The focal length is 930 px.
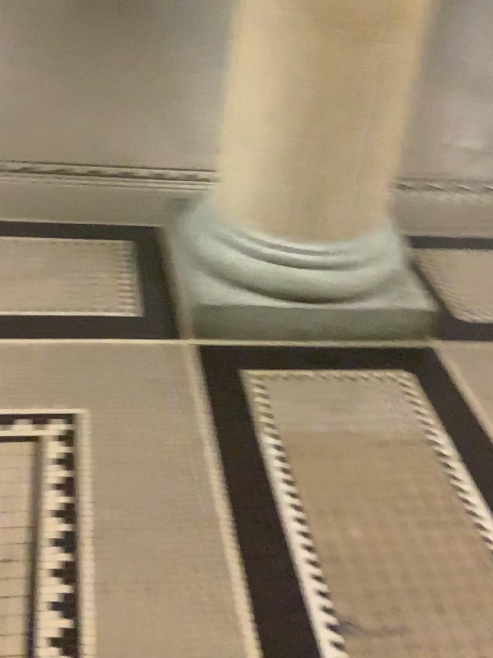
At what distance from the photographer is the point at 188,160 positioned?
12.0 ft

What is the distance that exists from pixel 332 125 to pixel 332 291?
48 cm

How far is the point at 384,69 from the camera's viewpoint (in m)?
2.36

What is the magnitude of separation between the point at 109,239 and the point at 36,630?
158 centimetres

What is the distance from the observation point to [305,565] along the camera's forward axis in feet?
6.38

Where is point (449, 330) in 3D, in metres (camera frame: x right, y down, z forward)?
(0.61, 0.00, 2.82)

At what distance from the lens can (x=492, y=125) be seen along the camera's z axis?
4.58 metres

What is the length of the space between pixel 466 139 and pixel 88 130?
1796 mm

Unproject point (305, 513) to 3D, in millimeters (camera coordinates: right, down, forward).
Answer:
(129, 400, 2075)

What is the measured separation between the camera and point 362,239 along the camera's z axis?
263 cm

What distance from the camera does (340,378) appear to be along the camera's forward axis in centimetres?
254

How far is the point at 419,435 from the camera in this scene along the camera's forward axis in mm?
2369

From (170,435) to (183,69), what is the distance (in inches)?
114

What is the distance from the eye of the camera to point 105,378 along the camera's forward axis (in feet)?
7.84

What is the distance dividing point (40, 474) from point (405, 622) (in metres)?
0.82

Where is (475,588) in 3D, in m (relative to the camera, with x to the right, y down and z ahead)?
(0.47, 0.52, 1.96)

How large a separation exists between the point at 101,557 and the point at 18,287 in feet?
3.52

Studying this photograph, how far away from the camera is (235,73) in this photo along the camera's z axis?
247 cm
